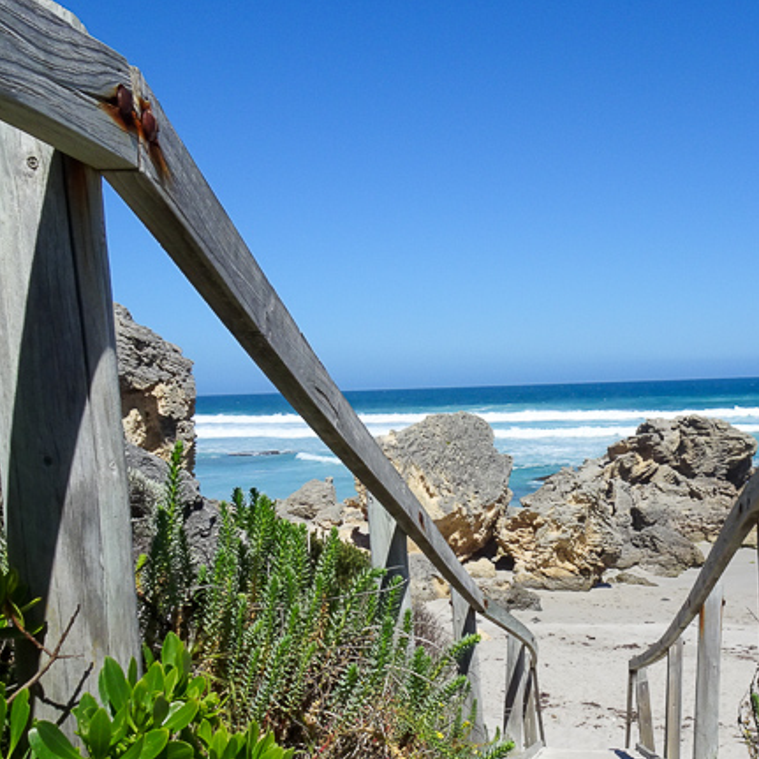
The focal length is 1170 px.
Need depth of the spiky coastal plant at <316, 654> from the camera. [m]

About 2.012 metres.

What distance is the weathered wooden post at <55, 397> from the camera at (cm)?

About 120.6 centimetres.

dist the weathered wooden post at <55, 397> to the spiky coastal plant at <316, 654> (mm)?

About 880 millimetres.

